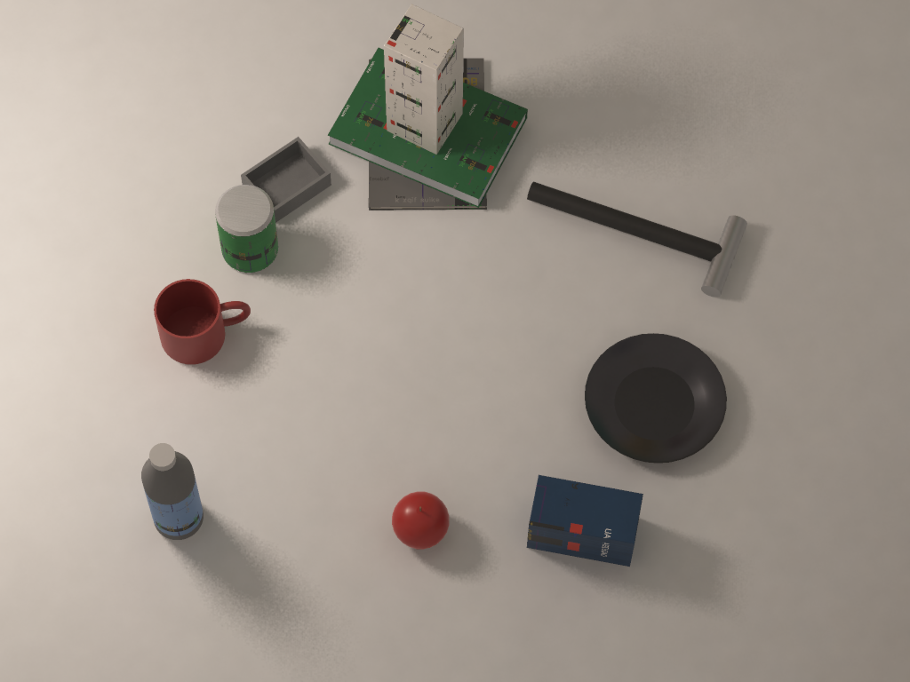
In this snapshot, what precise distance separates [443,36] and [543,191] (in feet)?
0.896

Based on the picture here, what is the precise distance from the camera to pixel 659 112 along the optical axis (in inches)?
129.71

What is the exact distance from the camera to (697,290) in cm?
318.1

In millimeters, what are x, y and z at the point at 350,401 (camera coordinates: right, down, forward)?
(-132, 77, 3110)

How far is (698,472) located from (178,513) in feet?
2.127

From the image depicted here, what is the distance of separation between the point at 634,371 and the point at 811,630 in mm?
400

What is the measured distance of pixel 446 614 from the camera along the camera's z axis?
2990 millimetres

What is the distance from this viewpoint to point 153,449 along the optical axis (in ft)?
9.402

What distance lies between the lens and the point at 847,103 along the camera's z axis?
3.302 m

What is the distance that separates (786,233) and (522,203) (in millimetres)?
348

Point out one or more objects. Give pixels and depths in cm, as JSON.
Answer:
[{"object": "can", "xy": [247, 228], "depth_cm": 309.1}, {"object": "book", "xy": [458, 155], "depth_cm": 322.5}]

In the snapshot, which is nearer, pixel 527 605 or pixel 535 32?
pixel 527 605

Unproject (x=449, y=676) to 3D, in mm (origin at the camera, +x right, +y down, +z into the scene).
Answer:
(-7, 403, 2957)

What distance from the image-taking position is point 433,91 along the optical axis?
121.48 inches

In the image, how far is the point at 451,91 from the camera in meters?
3.143

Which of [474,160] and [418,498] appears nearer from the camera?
[418,498]

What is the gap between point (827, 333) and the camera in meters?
3.156
